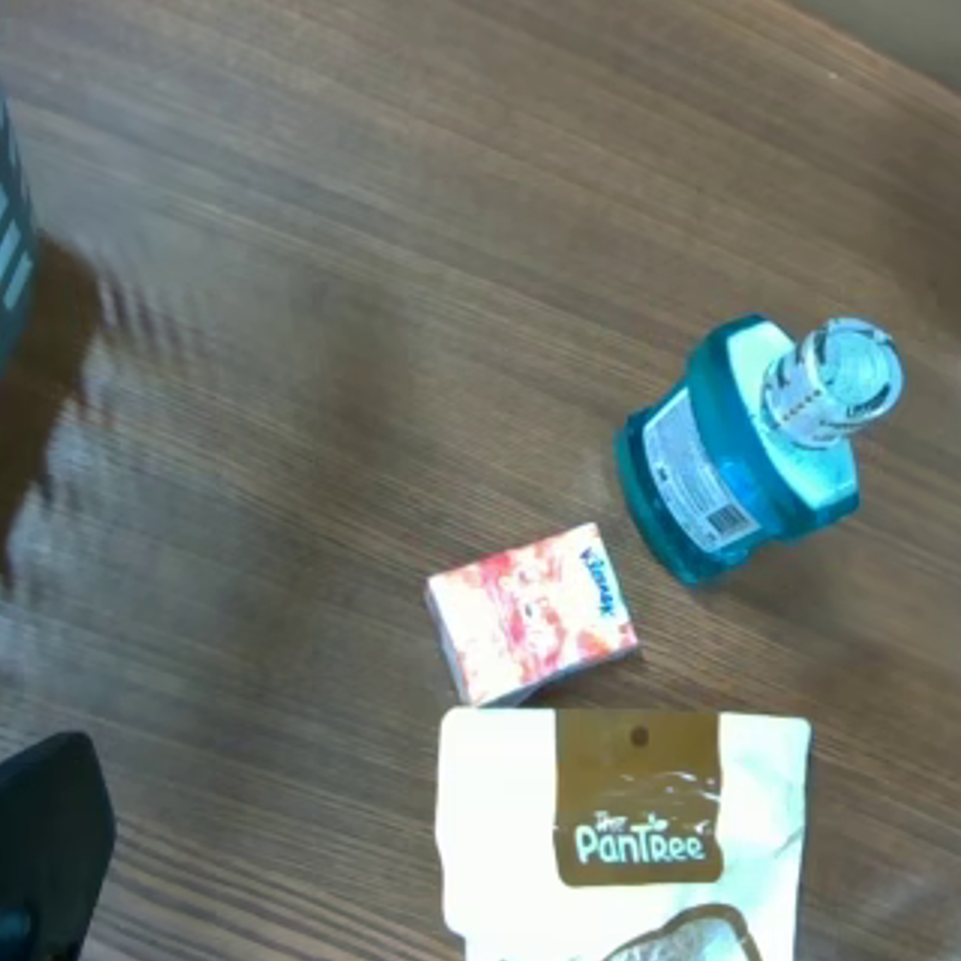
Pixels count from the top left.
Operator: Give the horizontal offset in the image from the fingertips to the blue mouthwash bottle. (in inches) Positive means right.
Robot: +1.7
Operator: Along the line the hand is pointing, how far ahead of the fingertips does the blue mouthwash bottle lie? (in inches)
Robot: 8.5
